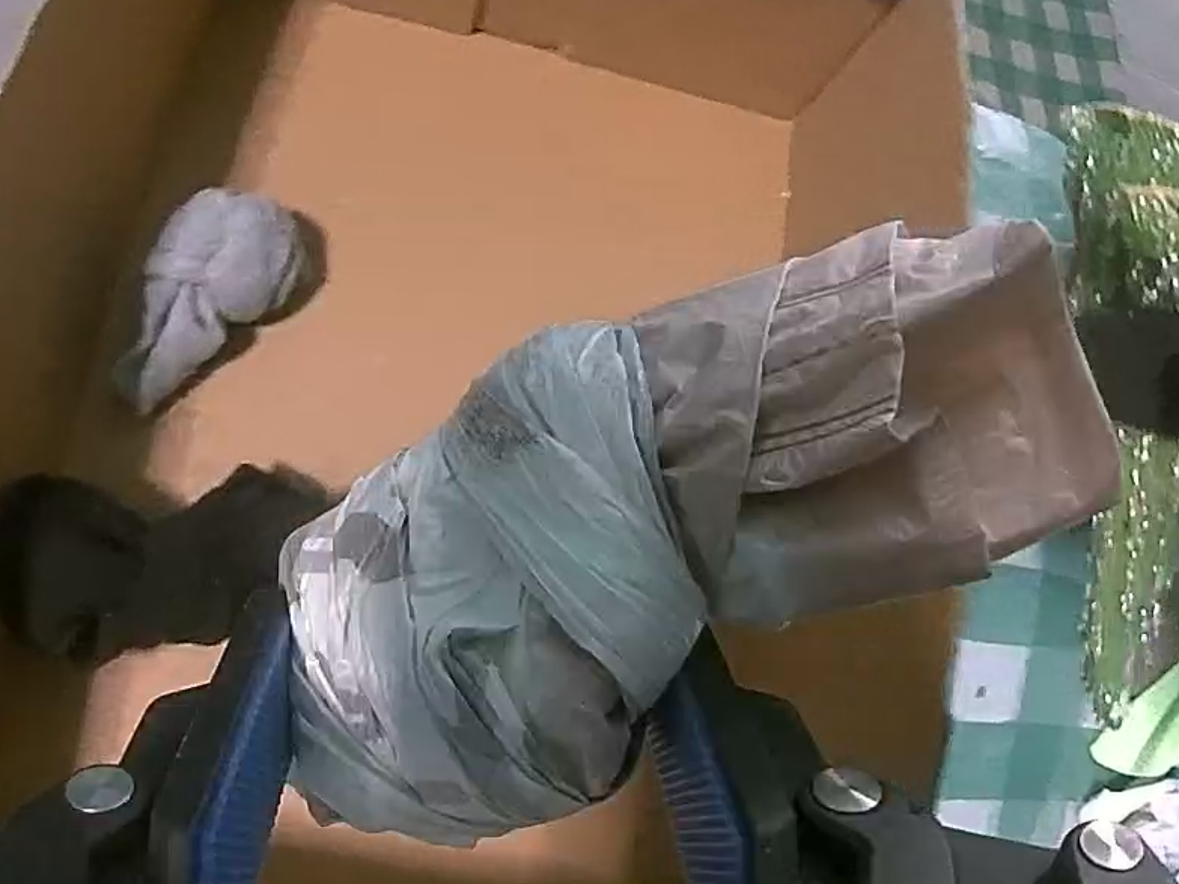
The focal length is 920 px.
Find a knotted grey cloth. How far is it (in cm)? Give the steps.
Location: (210, 294)
Opposite edges: (129, 340), (299, 213)
Apparent size = √((299 − 129)² + (340 − 213)²) = 212 px
Real size ≈ 6.2 cm
Distance = focal length × real size / apparent size = 920 × 6.2 / 212 = 26.9 cm
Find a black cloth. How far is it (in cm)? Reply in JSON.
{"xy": [112, 554], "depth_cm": 21.9}
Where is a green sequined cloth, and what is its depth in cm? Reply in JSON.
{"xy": [1172, 249], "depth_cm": 10.5}
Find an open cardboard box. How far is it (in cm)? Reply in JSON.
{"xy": [112, 82], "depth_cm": 23.5}
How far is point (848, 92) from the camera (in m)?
0.281
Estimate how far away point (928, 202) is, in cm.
21.8
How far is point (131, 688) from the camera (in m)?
0.249
